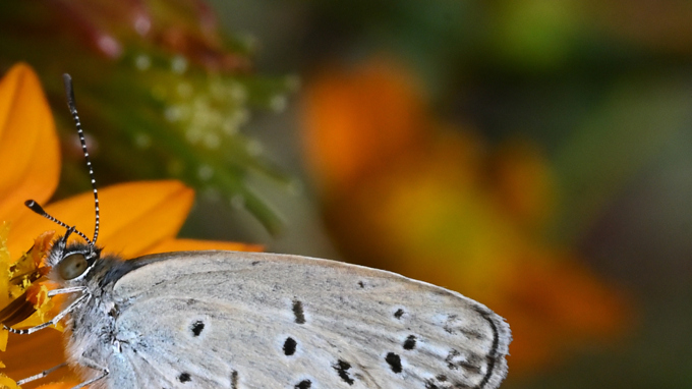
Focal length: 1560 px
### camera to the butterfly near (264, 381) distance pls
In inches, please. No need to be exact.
2 in

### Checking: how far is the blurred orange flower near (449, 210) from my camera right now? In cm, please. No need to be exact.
9 cm

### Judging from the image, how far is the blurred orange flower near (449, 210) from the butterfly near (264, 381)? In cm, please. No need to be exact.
4 cm

